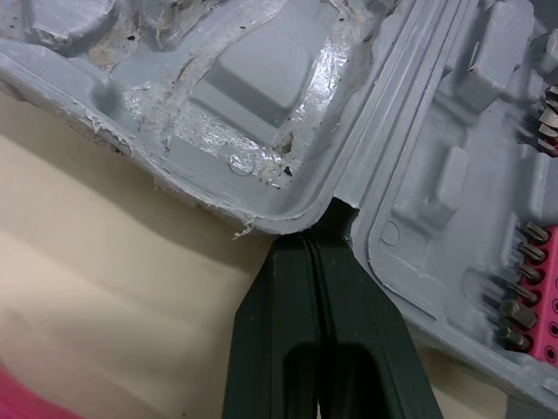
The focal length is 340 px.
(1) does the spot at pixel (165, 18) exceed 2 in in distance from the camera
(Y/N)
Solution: Y
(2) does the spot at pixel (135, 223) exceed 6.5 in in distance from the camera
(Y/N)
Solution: N
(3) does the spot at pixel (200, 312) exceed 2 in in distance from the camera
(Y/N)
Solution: Y
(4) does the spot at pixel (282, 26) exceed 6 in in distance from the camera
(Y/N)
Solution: N
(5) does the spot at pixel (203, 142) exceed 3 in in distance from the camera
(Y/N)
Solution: Y
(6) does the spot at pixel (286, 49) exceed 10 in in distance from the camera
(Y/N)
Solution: N
